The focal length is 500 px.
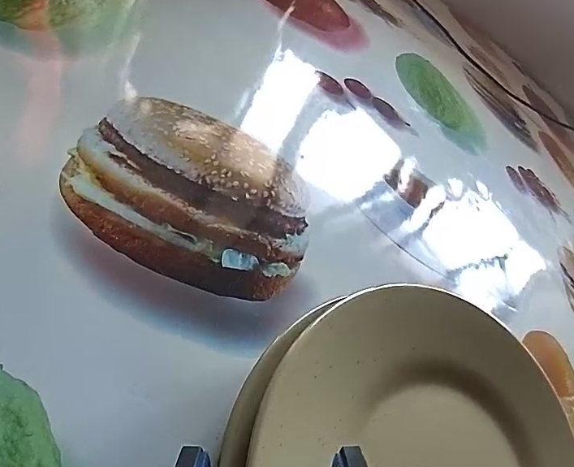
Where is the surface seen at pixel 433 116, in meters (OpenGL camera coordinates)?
(0.101, 0.084, -0.331)

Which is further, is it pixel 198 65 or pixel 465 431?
pixel 198 65

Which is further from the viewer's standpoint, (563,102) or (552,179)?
(563,102)

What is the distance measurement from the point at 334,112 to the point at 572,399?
21.1 cm

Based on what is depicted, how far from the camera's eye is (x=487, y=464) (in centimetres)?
14.8

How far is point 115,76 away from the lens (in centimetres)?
19.6

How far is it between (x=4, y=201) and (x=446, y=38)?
469mm

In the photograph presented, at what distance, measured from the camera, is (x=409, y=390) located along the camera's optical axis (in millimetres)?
146

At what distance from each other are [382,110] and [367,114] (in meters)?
0.020

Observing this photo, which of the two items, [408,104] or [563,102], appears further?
[563,102]

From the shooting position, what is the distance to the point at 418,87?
1.134 ft

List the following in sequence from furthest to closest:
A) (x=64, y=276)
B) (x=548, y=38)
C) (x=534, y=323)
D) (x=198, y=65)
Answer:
(x=548, y=38)
(x=534, y=323)
(x=198, y=65)
(x=64, y=276)

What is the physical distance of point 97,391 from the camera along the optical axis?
124mm

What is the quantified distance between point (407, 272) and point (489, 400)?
74 mm

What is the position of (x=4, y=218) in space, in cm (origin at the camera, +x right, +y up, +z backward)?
(-8.7, 0.8, -13.8)

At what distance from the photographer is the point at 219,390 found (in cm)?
14.3

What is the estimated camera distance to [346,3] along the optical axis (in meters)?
0.377

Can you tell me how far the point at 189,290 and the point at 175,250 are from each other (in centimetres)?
1.5

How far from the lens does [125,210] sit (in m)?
0.162

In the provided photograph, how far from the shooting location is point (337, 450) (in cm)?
12.1

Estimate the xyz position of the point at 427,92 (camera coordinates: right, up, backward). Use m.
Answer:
(0.102, 0.106, -0.349)

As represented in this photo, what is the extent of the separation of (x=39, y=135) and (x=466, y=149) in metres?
0.273

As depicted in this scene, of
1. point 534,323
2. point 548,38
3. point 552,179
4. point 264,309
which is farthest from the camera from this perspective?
point 548,38
